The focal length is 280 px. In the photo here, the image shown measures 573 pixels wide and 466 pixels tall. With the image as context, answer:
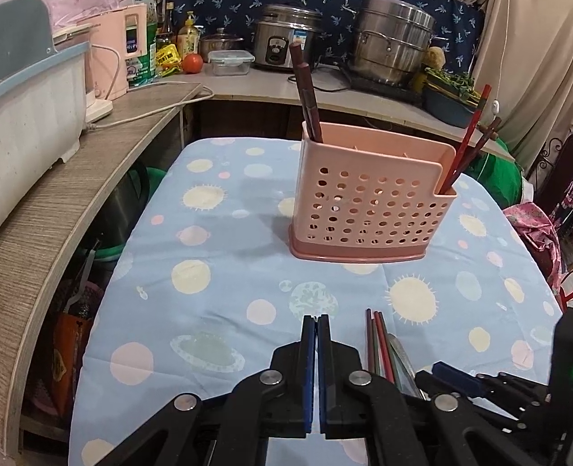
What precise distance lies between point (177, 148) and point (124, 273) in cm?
53.6

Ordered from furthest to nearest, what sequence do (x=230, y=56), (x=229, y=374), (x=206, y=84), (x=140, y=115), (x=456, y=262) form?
(x=230, y=56)
(x=206, y=84)
(x=140, y=115)
(x=456, y=262)
(x=229, y=374)

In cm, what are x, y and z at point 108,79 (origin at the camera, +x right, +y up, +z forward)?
(-44.1, 37.5, 49.4)

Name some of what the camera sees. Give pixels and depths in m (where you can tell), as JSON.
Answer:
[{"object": "curved wooden counter", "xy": [68, 211]}, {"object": "pink perforated utensil holder", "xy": [374, 202], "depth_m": 0.274}, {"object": "rice cooker", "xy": [284, 39], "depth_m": 0.776}, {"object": "steel pot", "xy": [392, 39], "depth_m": 0.687}]

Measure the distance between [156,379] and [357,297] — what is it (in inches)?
8.90

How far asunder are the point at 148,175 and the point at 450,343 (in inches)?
30.14

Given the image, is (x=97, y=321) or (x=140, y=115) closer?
(x=97, y=321)

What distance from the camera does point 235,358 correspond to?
0.233 meters

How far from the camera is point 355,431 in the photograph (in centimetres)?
6.1

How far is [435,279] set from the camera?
0.317 meters

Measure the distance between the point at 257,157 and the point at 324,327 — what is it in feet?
1.399

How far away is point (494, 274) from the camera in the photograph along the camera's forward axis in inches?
13.05

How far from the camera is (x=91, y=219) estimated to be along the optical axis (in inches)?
10.65

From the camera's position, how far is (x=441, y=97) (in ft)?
2.406

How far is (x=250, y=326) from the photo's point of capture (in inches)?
10.17

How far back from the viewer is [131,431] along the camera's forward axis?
16.6 cm

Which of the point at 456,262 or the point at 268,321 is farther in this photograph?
the point at 456,262

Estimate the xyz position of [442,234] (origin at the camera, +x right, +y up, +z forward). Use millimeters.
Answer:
(240, 0, 382)
